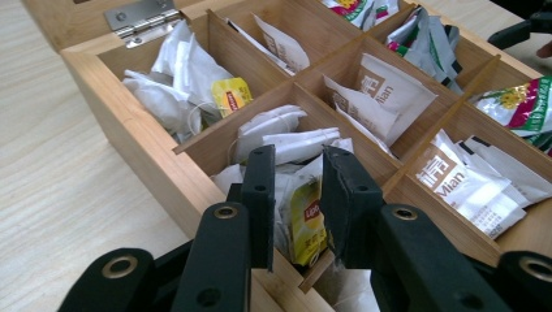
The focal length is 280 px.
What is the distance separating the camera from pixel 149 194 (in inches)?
7.06

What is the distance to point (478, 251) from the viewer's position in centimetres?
11.8

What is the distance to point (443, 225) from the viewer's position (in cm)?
12.8

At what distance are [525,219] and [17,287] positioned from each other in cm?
27.2

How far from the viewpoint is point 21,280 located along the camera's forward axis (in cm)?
14.5

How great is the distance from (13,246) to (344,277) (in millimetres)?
174

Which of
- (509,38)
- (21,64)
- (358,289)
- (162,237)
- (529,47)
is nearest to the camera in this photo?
(358,289)

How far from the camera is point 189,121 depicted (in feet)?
0.448

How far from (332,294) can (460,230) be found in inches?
2.49

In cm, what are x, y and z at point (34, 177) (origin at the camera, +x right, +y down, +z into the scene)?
(-14.9, 1.3, 17.3)

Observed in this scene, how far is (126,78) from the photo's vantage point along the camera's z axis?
13.5cm

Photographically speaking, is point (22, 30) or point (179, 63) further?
point (22, 30)

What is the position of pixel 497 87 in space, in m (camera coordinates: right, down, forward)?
(0.158, -0.049, 0.200)

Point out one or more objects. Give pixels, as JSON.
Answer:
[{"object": "yellow-tagged packet", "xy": [307, 220]}]

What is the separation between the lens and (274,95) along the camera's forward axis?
0.467 feet

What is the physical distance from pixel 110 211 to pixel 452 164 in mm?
200

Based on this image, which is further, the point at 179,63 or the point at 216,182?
the point at 179,63

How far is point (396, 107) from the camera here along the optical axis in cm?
17.9
